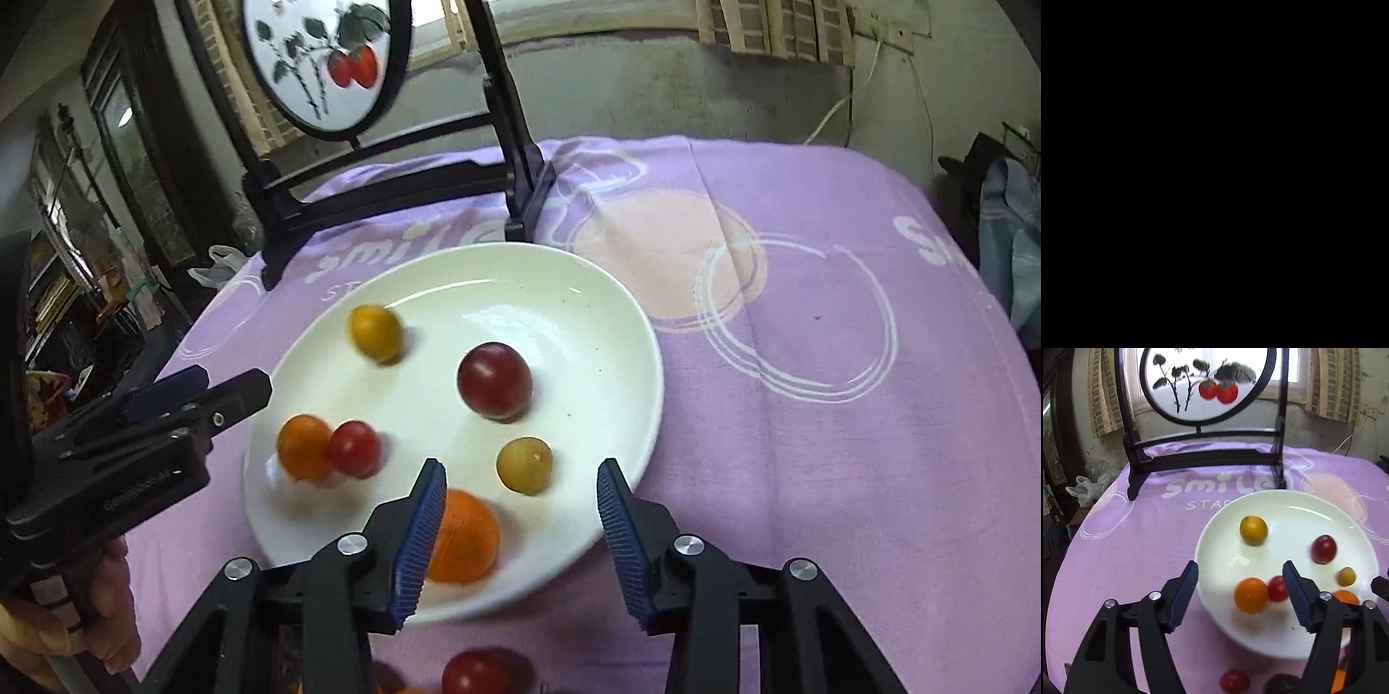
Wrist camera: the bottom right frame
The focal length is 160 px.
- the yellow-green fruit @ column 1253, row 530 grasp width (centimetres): 4
